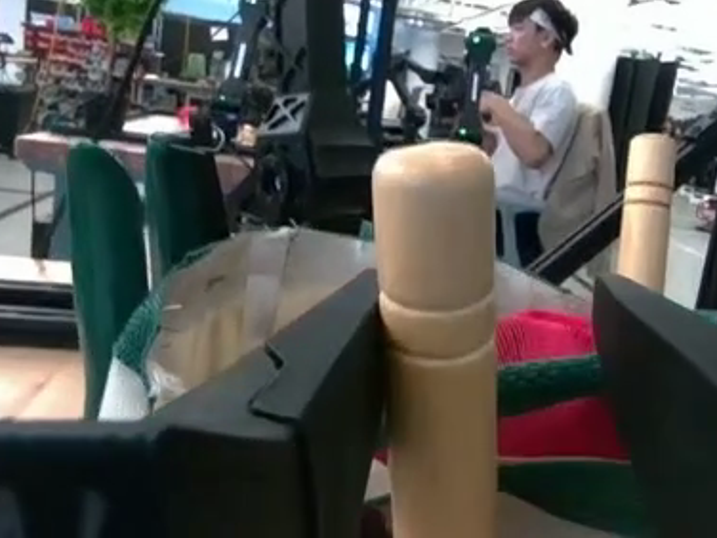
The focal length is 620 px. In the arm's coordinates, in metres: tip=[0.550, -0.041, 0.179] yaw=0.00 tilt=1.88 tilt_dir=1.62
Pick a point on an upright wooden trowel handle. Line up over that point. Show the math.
Upright wooden trowel handle: at (433, 290)
Going straight down, the gripper lands at: (485, 373)
Offset right in the picture ≈ -0.011 m
Offset up in the picture ≈ -0.024 m (measured in the arm's xy plane; from this camera angle, the point appears above the landing spot)
Picture right, in the arm's axes = (cos(yaw), sin(yaw)) = (cos(0.00), sin(0.00)) = (1.000, 0.000)
Picture up, in the arm's axes = (-sin(yaw), cos(yaw)) = (0.000, 1.000)
Move = offset right * picture right + offset up * picture up = -0.011 * (1.000, 0.000) + (-0.024) * (0.000, 1.000) = (-0.011, -0.024) m
New position = tip + move = (0.550, -0.041) + (-0.011, -0.024) = (0.539, -0.065) m
Distance to move = sqrt((-0.011)^2 + (-0.024)^2) = 0.026 m
Lined up before moving (within 0.02 m)? 0.026 >= 0.02, so no
